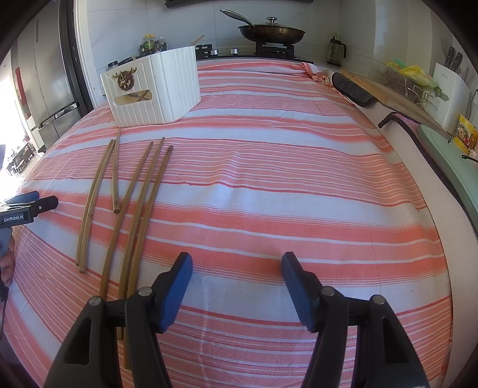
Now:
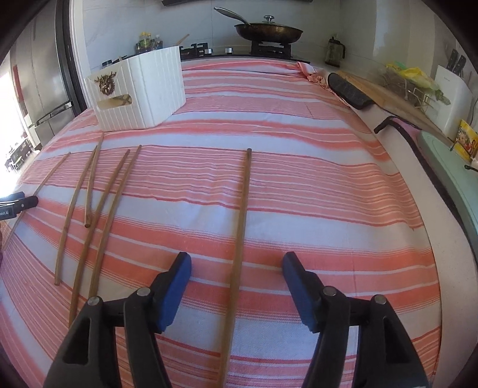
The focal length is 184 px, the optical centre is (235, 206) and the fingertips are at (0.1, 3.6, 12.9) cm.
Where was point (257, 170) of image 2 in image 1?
[280, 159]
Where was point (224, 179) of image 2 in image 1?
[250, 166]
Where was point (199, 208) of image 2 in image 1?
[231, 191]
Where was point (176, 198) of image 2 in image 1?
[208, 183]
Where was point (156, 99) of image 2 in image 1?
[175, 95]
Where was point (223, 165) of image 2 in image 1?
[248, 155]
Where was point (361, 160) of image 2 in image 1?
[369, 151]
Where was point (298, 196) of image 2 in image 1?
[318, 180]
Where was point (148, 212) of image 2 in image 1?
[182, 196]
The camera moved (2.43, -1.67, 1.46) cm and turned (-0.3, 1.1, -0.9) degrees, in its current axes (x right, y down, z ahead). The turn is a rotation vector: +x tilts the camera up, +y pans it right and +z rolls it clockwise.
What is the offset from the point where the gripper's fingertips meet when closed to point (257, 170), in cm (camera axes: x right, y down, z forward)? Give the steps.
Same point in image 1: (280, 159)
Lens distortion: too large to triangulate
Depth by eye: about 17.8 cm
Right of the camera = (x - centre x) * depth / focal length = (257 - 235) * 17.8 / 184 = 2.1 cm
Down from the camera = (y - centre y) * depth / focal length = (170 - 206) * 17.8 / 184 = -3.5 cm
From the fingertips = (right, down, depth) - fingertips = (2.1, -3.5, 17.8) - (0.1, 3.6, 12.9) = (2.0, -7.1, 4.9) cm
Between the fingers? no
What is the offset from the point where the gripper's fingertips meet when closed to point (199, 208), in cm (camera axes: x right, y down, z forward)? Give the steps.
Same point in image 1: (231, 191)
Lens distortion: small
Without the rotation = (231, 191) rotated by (0.3, -1.1, 0.9) degrees = (228, 190)
Shift in x = 228 - 199 = 29 px
Pixels from centre = 228 - 235 = -7 px
Depth = (focal length * move right - pixels from centre * move ahead) / shift = (184 * 2.43 - (-7) * 1.46) / 29 = (447.12 - (-10.22)) / 29 = 457.34 / 29 = 15.8 cm
Right of the camera = (x - centre x) * depth / focal length = (199 - 235) * 15.8 / 184 = -3.1 cm
Down from the camera = (y - centre y) * depth / focal length = (208 - 206) * 15.8 / 184 = 0.2 cm
From the fingertips = (right, down, depth) - fingertips = (-3.1, 0.2, 15.8) - (0.1, 3.6, 12.9) = (-3.2, -3.4, 2.9) cm
Between the fingers? no
